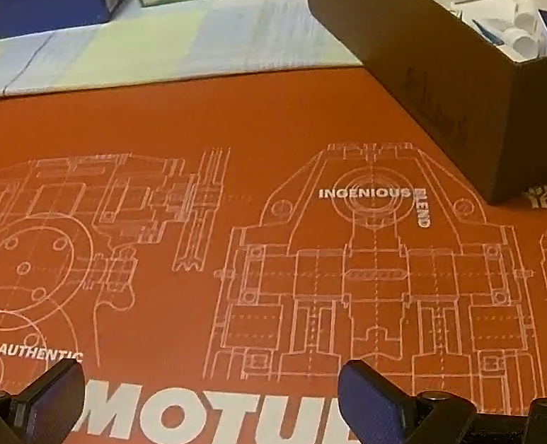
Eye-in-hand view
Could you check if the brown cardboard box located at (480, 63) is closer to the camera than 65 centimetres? Yes.
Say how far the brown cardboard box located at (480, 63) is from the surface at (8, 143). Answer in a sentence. It's about 44.2 centimetres.
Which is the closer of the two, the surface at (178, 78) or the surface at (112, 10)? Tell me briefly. The surface at (178, 78), I think.
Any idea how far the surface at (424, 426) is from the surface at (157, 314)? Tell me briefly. Somewhere around 26.8 centimetres.
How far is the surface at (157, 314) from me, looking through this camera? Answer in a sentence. The depth is 33.1 centimetres.
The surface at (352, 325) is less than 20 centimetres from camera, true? No.
